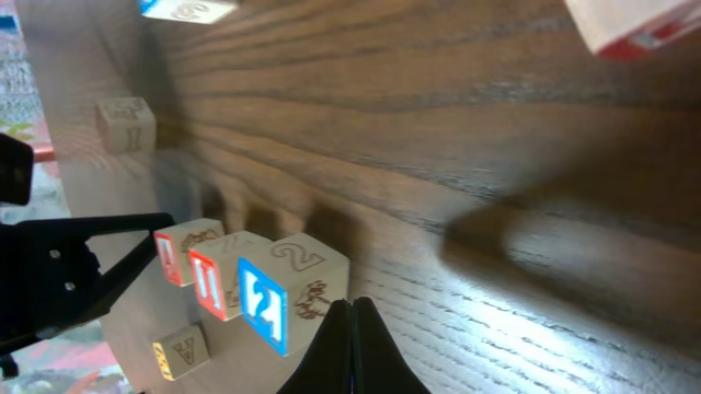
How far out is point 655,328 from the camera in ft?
0.234

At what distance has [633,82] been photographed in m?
0.065

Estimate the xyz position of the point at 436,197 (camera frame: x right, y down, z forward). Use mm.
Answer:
(25, 1, 101)

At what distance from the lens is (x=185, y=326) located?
0.960 feet

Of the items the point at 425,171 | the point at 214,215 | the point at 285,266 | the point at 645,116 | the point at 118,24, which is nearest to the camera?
the point at 645,116

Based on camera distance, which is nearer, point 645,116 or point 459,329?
point 645,116

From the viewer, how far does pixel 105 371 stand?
1.106 m

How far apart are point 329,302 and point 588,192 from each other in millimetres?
91

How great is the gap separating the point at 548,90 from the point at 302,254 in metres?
0.094

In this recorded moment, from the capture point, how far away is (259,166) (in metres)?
0.164

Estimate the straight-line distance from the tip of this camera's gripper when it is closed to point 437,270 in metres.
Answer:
0.032

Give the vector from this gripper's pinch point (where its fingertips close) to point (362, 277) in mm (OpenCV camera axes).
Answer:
(6, -5, 37)

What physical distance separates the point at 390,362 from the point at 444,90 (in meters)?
0.066

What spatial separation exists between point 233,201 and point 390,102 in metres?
0.118

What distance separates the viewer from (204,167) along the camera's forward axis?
0.680 ft

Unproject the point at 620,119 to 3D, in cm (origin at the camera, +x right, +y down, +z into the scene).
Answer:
(5.3, -1.5, 6.8)

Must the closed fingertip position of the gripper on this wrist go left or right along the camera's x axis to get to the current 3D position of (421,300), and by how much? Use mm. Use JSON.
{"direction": "right", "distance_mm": 24}

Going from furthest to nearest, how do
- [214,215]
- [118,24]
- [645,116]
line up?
[118,24] > [214,215] > [645,116]

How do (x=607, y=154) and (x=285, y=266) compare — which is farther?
(x=285, y=266)

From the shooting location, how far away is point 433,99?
9.5 centimetres

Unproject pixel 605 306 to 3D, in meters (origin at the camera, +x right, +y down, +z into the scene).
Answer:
(0.056, 0.024, 0.077)

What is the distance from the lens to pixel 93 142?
0.415 metres

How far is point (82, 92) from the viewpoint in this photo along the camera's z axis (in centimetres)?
39.7

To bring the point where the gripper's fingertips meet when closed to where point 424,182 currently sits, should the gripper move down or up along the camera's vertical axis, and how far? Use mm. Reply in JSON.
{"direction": "up", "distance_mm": 39}

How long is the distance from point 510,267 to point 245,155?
0.127 metres

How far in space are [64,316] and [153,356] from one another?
0.992ft

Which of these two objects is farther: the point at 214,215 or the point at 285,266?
the point at 214,215
